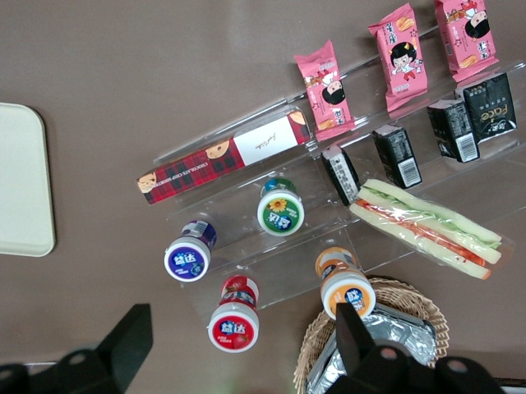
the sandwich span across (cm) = 5.0
